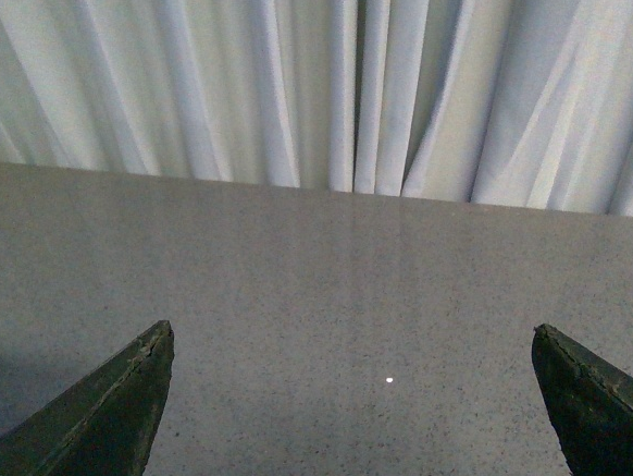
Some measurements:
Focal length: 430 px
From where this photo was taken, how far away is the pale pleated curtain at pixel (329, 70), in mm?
It's about 601mm away.
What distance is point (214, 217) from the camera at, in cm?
Looks like 62.5cm.
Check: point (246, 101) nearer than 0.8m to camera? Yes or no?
Yes
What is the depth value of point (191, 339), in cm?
Roughly 42.3cm.
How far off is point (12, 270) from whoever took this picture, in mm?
Somewhere near 523mm.
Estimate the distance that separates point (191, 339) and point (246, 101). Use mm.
Roughly 390mm in a straight line.
